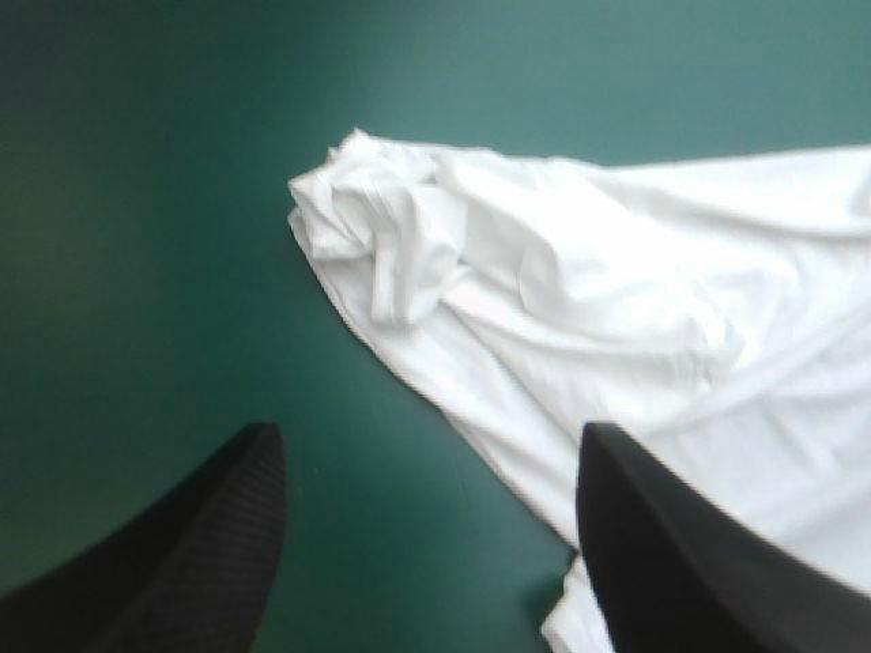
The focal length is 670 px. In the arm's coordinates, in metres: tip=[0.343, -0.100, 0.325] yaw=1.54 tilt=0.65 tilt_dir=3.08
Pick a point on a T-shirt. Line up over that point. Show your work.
T-shirt: pixel (653, 286)
Spot straight below the gripper: (424, 484)
Offset right in the picture ~ 0.133 m
Offset up in the picture ~ 0.106 m
Picture right, in the arm's axes = (cos(yaw), sin(yaw)) = (cos(1.54), sin(1.54)) = (0.031, 1.000)
Picture up, in the arm's axes = (-sin(yaw), cos(yaw)) = (-1.000, 0.031)
Move = offset right * picture right + offset up * picture up = 0.133 * (0.031, 1.000) + 0.106 * (-1.000, 0.031) = (-0.102, 0.136) m
Goal = tip + move = (0.343, -0.100) + (-0.102, 0.136) = (0.241, 0.036) m
Length of the move = sqrt((-0.102)**2 + 0.136**2) = 0.170 m
Lined up before the move (within 0.02 m)? 0.170 >= 0.02, so no
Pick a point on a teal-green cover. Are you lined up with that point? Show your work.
Teal-green cover: pixel (138, 204)
Spot straight below the gripper: (424, 484)
Offset right in the picture ~ -0.162 m
Offset up in the picture ~ 0.159 m
Picture right, in the arm's axes = (cos(yaw), sin(yaw)) = (cos(1.54), sin(1.54)) = (0.031, 1.000)
Picture up, in the arm's axes = (-sin(yaw), cos(yaw)) = (-1.000, 0.031)
Move = offset right * picture right + offset up * picture up = -0.162 * (0.031, 1.000) + 0.159 * (-1.000, 0.031) = (-0.164, -0.157) m
Goal = tip + move = (0.343, -0.100) + (-0.164, -0.157) = (0.179, -0.257) m
Length of the move = sqrt((-0.164)**2 + (-0.157)**2) = 0.227 m
Lined up (within 0.02 m)? 0.227 >= 0.02, so no
